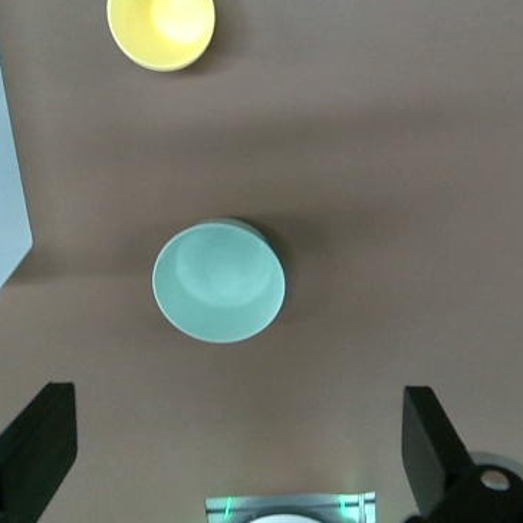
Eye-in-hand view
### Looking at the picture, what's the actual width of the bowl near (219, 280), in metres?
To grasp the bowl near (219, 280), the gripper must open about 0.120 metres.

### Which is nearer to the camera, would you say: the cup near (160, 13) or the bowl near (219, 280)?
In the depth comparison of the cup near (160, 13) and the bowl near (219, 280), the closer one is the cup.

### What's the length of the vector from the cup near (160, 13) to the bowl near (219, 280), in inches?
Straight-line distance, the cup near (160, 13) to the bowl near (219, 280): 10.2 inches.

